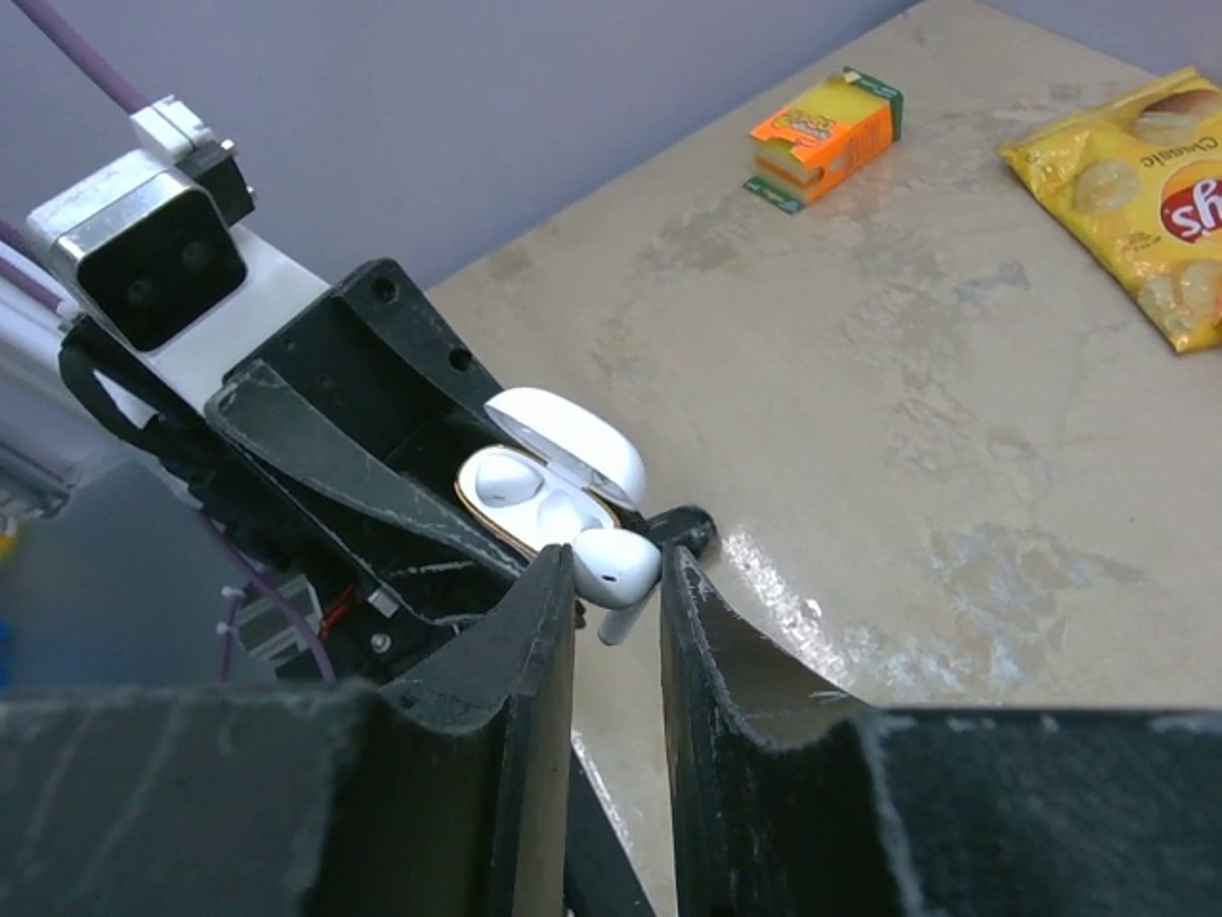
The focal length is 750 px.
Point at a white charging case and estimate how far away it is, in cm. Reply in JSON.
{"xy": [587, 463], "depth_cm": 19.2}
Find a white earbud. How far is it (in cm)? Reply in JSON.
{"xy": [506, 482], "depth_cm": 20.3}
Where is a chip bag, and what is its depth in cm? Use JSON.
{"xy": [1127, 170], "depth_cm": 55.2}
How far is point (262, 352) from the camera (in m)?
0.225
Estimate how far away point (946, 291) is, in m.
0.575
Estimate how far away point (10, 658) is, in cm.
62.1
